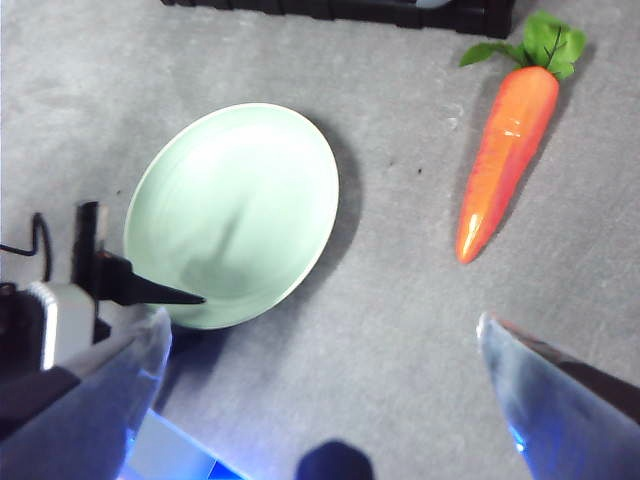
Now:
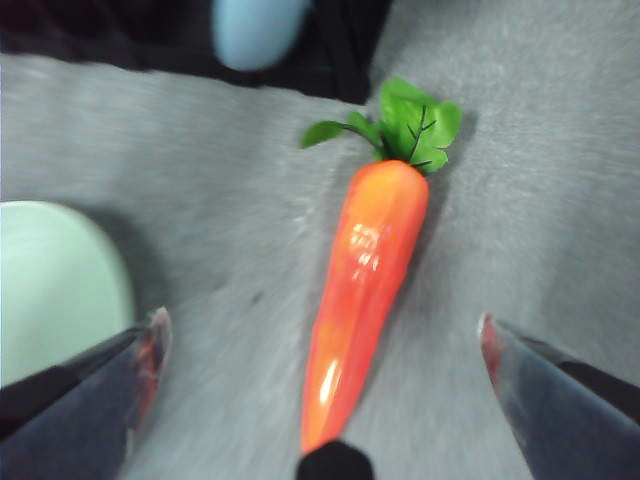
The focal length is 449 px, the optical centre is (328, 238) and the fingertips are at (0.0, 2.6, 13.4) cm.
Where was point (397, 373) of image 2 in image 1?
[525, 217]
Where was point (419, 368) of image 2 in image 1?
[542, 213]
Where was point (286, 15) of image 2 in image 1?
out of view
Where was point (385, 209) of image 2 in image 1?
[526, 99]
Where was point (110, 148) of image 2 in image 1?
[307, 74]
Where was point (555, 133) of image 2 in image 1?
out of view
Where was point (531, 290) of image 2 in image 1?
[630, 164]
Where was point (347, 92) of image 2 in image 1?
[493, 30]
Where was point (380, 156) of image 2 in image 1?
[522, 66]
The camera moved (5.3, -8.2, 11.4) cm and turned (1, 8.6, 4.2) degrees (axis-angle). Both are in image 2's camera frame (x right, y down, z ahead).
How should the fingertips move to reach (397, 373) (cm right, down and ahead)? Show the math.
Same point in image 1: (525, 217)
Lens distortion: small
Without the rotation = (525, 217) rotated by (-1, -8.6, -4.2) degrees = (447, 215)
Disparity in y = 215 - 373 = -158 px
Pixels from centre = 215 - 238 = -23 px
Depth = (focal length · move down - pixels from centre · move ahead) / disparity = (449 · (-8.2) - (-23) · 11.4) / (-158) = (-3681.8 - (-262.2)) / (-158) = -3419.6 / (-158) = 21.6 cm
Right of the camera = (x - centre x) · depth / focal length = (397 - 328) · 21.6 / 449 = 3.3 cm
Down from the camera = (y - centre y) · depth / focal length = (373 - 238) · 21.6 / 449 = 6.5 cm
From the fingertips = (right, down, depth) - fingertips = (3.3, 6.5, 21.6) - (0.0, 2.6, 13.4) = (3.3, 3.9, 8.2) cm
Is that point where the fingertips would close? no
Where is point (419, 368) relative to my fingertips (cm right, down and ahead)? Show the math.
Same point in image 1: (542, 213)
Lens distortion: small
Without the rotation = (542, 213) rotated by (-1, -8.6, -4.2) degrees = (462, 210)
Disparity in y = 210 - 368 = -158 px
Pixels from centre = 210 - 238 = -28 px
Depth = (focal length · move down - pixels from centre · move ahead) / disparity = (449 · (-8.2) - (-28) · 11.4) / (-158) = (-3681.8 - (-319.2)) / (-158) = -3362.6 / (-158) = 21.3 cm
Right of the camera = (x - centre x) · depth / focal length = (419 - 328) · 21.3 / 449 = 4.3 cm
Down from the camera = (y - centre y) · depth / focal length = (368 - 238) · 21.3 / 449 = 6.2 cm
From the fingertips = (right, down, depth) - fingertips = (4.3, 6.2, 21.3) - (0.0, 2.6, 13.4) = (4.3, 3.6, 7.9) cm
Is that point where the fingertips would close? no
